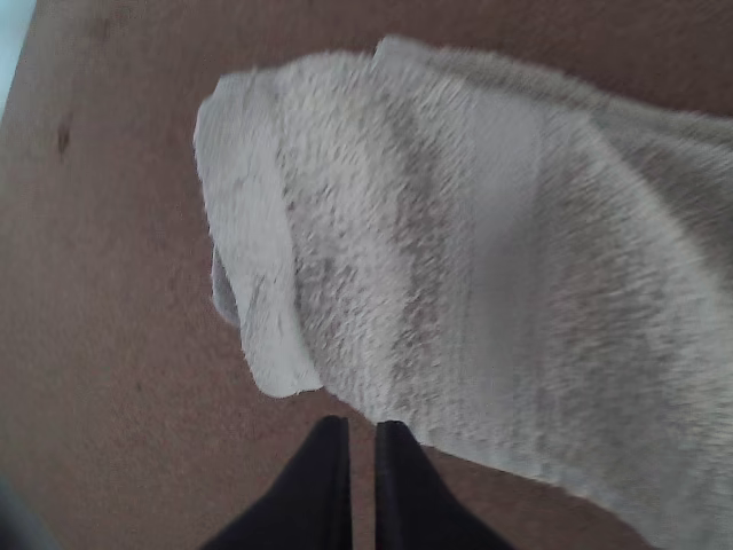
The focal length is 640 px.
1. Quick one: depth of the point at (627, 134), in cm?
15.1 cm
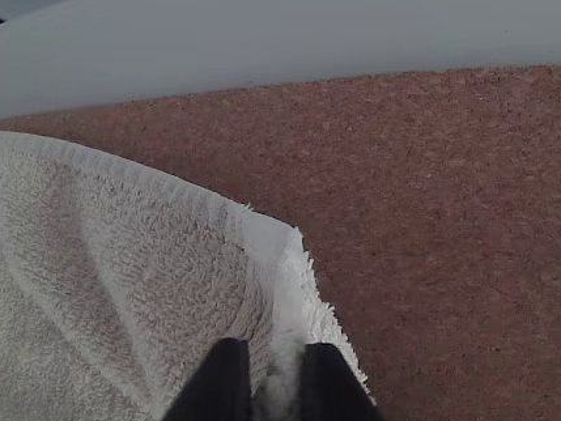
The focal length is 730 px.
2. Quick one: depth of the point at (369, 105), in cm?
19.0 cm
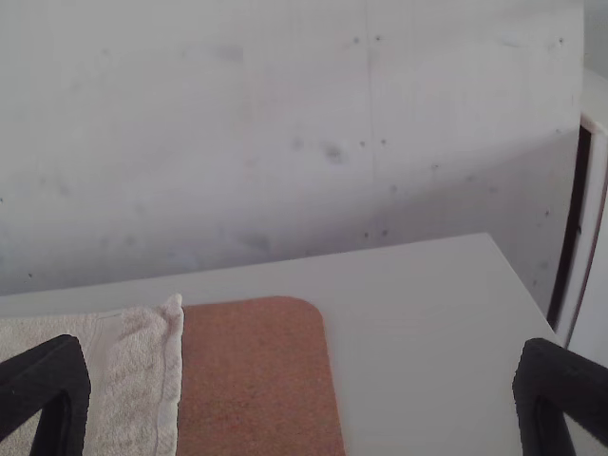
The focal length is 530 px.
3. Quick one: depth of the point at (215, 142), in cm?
86.7 cm
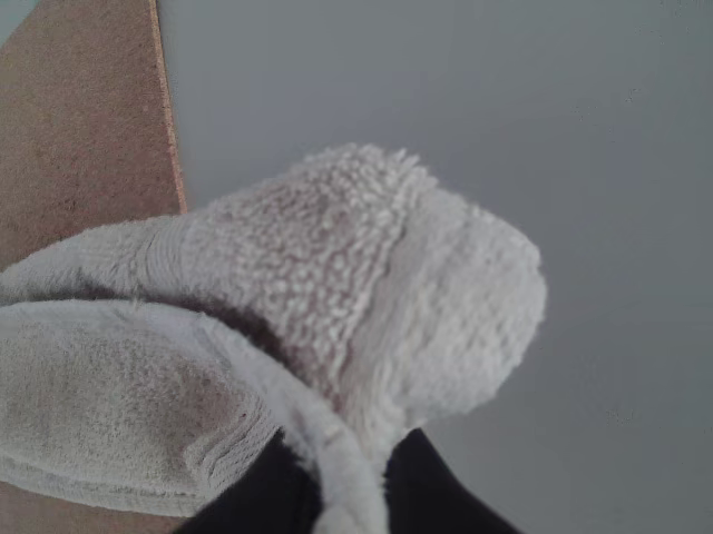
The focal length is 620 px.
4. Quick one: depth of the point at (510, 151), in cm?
14.1 cm
